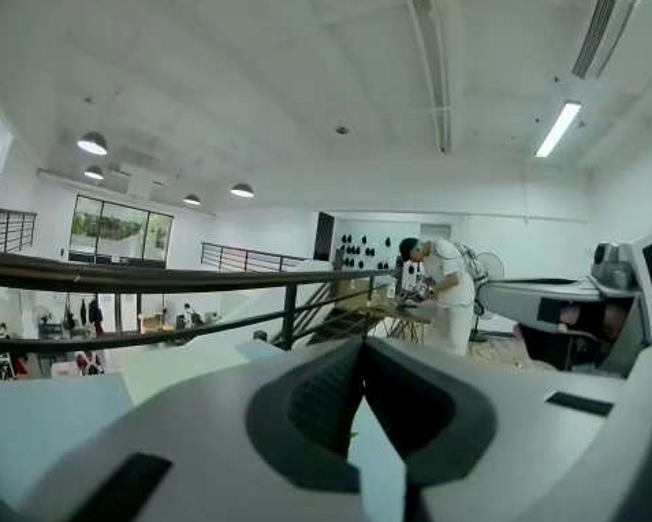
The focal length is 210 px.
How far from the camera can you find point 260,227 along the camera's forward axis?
18.946 feet

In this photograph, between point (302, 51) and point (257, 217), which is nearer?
point (302, 51)

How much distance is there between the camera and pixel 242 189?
13.431 ft

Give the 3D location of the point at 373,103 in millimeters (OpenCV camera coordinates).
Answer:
(677, -2424, 2547)

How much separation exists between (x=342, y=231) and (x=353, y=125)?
330.7cm

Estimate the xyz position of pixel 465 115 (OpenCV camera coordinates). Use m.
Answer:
(2.005, -2.117, 2.127)

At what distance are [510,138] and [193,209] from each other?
339.48 inches

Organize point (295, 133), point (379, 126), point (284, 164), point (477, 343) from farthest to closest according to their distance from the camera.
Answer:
1. point (284, 164)
2. point (295, 133)
3. point (379, 126)
4. point (477, 343)

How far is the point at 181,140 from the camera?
3998 millimetres

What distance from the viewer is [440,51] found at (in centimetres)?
119.9

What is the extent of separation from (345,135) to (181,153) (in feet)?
14.529

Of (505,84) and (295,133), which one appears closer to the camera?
(505,84)

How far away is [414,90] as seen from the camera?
2.092 meters

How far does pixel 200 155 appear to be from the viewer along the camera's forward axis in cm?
468.4

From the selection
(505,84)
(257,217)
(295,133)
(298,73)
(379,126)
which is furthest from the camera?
(257,217)

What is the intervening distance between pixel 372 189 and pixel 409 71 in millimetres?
2242

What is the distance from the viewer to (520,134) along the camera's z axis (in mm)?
1999

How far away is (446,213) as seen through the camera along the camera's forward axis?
123.35 inches

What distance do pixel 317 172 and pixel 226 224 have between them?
3826 mm

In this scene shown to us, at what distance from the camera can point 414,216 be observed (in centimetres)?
495.5

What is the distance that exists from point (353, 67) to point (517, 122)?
2.546m

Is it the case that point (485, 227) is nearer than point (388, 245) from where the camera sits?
Yes

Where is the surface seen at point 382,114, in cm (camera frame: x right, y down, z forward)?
(86.2, -239.4, 275.1)
